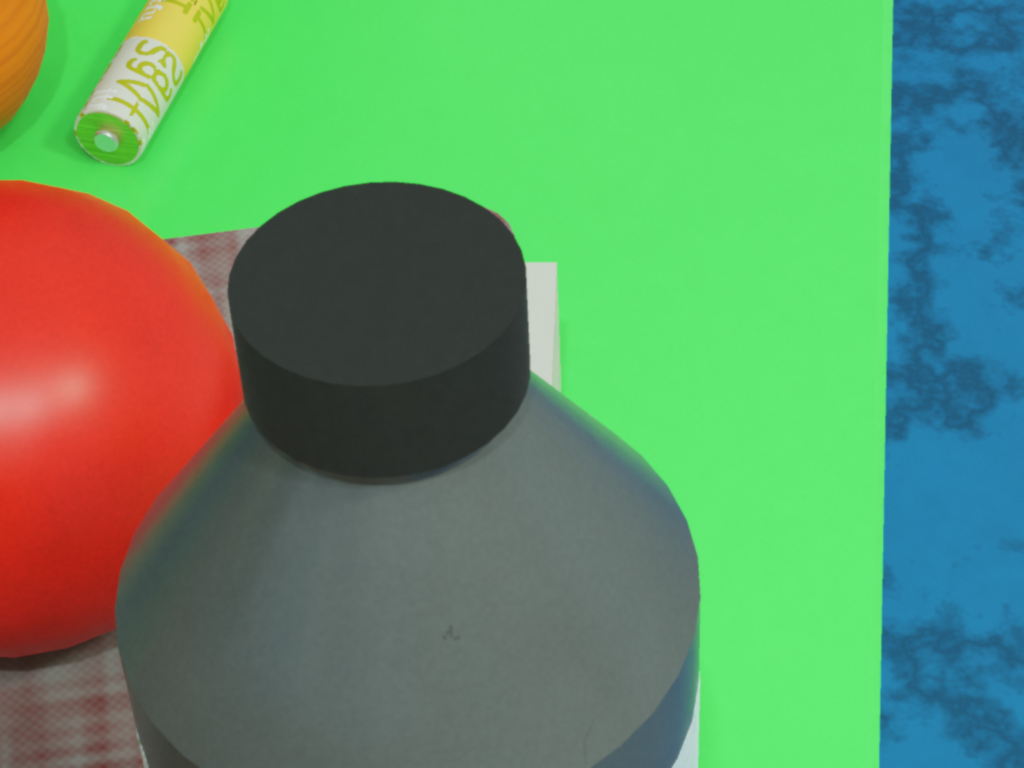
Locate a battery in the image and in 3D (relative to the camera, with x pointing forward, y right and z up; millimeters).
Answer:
(144, 78), at (514, -72, 60)

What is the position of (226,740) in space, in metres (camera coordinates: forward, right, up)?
(0.275, -0.030, -0.038)

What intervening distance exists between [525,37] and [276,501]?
0.285m

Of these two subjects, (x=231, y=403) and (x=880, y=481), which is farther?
(x=880, y=481)

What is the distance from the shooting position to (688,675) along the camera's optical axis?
11.40 inches

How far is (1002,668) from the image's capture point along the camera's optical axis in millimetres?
1404

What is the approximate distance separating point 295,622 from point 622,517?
3.8 cm

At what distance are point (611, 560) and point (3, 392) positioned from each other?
13.2cm

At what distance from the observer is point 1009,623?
1.426 m

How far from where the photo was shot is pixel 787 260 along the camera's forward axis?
1.605ft

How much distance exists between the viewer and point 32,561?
386mm

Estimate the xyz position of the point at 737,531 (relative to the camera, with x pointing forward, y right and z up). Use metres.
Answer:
(0.442, 0.038, -0.025)

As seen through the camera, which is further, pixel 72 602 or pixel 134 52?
pixel 134 52

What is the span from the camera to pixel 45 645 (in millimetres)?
405

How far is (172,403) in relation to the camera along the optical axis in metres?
0.393

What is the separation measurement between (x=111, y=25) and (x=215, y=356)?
0.540ft

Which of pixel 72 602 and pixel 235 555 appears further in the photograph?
pixel 72 602

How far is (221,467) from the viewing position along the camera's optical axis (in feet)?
0.912
